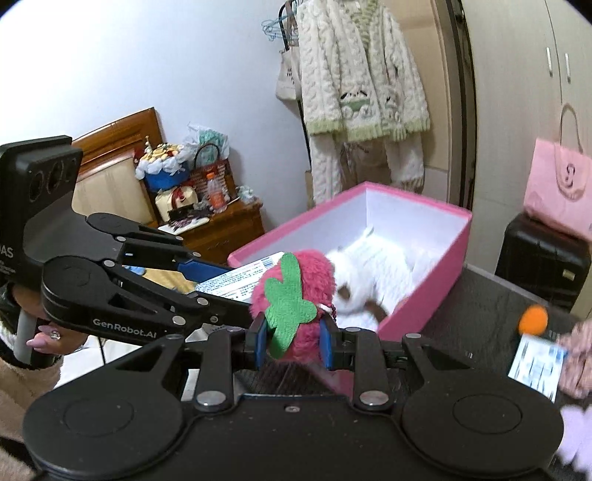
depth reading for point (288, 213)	173.0 cm
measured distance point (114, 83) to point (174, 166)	59.1 cm
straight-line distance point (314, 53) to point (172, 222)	90.7 cm
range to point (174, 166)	106.9 cm
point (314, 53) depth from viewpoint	76.8 cm
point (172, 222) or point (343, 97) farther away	point (172, 222)
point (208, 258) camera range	117.9 cm
